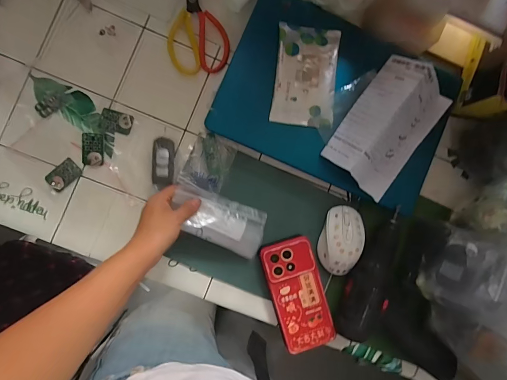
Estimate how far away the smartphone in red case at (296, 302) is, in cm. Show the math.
Opposite edges: (282, 240), (314, 348)
Physical size ≈ 16.6 cm
Apparent size = √((314 − 282)² + (348 − 240)²) = 113 px
Focal length ≈ 320 px
Distance = focal length × physical size / apparent size = 320 × 16.6 / 113 = 47.0 cm
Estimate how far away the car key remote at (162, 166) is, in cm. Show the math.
Opposite edges: (164, 136), (161, 189)
Physical size ≈ 7.6 cm
Apparent size = √((164 − 161)² + (189 − 136)²) = 53 px
Distance = focal length × physical size / apparent size = 320 × 7.6 / 53 = 45.9 cm
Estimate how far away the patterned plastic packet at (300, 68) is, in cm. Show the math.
Opposite edges: (310, 27), (300, 126)
Physical size ≈ 14.4 cm
Apparent size = √((310 − 300)² + (126 − 27)²) = 100 px
Distance = focal length × physical size / apparent size = 320 × 14.4 / 100 = 46.1 cm
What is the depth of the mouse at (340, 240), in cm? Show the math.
Opposite edges: (353, 207), (330, 273)
Physical size ≈ 10.5 cm
Apparent size = √((353 − 330)² + (273 − 207)²) = 70 px
Distance = focal length × physical size / apparent size = 320 × 10.5 / 70 = 48.0 cm
